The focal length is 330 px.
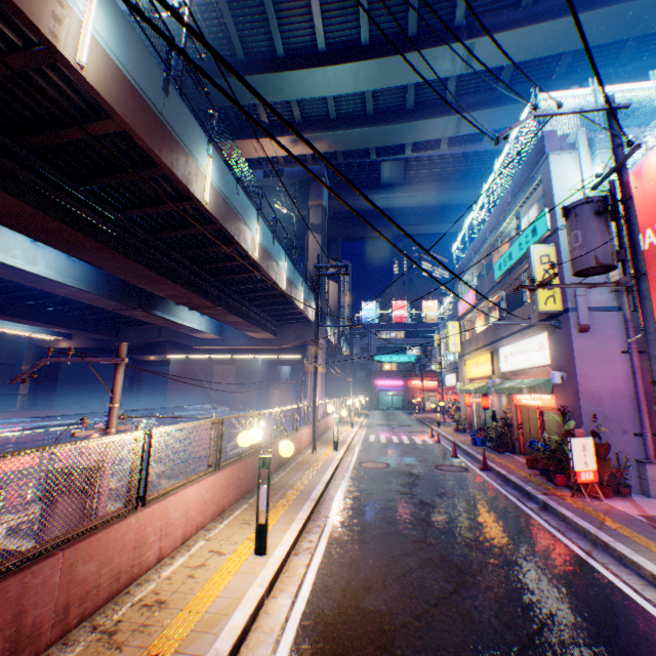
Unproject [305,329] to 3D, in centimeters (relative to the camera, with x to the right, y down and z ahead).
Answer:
(-207, 14, 3077)

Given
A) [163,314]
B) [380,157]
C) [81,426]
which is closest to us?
[81,426]

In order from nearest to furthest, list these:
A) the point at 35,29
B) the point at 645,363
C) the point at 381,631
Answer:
1. the point at 381,631
2. the point at 35,29
3. the point at 645,363

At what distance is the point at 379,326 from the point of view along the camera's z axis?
62.8 metres

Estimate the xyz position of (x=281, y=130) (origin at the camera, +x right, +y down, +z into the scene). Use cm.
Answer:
(-381, -1613, 2681)

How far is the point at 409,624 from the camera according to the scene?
4.48 meters

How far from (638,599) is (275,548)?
5.90 meters

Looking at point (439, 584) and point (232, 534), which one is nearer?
point (439, 584)

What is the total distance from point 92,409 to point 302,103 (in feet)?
108

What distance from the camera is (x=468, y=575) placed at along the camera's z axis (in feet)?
18.7

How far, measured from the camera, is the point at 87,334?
102 ft

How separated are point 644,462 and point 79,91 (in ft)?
58.9

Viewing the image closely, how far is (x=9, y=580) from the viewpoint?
129 inches

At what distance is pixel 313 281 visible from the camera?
55.4ft

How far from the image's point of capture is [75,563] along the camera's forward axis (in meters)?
3.99

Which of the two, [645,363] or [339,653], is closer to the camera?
[339,653]

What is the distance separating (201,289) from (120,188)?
7.46 m

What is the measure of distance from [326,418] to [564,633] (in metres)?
19.3

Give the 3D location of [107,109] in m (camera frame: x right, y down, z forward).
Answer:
(-5.18, -5.13, 7.69)

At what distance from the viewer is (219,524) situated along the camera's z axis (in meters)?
7.17

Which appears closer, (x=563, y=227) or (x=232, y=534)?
(x=232, y=534)

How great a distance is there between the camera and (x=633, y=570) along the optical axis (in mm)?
5891

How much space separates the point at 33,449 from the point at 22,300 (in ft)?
94.7
